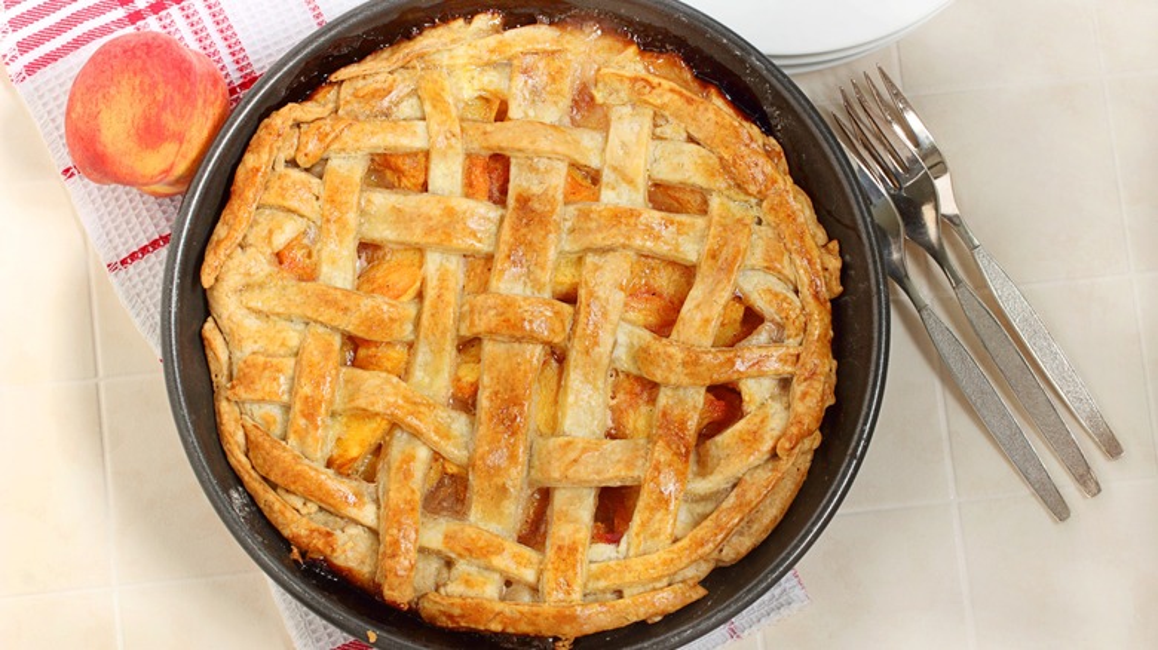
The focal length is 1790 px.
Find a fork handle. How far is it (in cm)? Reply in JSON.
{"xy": [1047, 352], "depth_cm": 74.3}
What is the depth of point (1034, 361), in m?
0.755
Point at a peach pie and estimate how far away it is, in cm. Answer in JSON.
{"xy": [521, 330], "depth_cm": 64.2}
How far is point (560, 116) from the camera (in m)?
0.666
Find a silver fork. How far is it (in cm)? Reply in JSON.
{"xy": [979, 316], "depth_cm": 73.5}
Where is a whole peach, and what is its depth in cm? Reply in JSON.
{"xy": [144, 113], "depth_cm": 67.0}
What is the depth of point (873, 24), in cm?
71.1
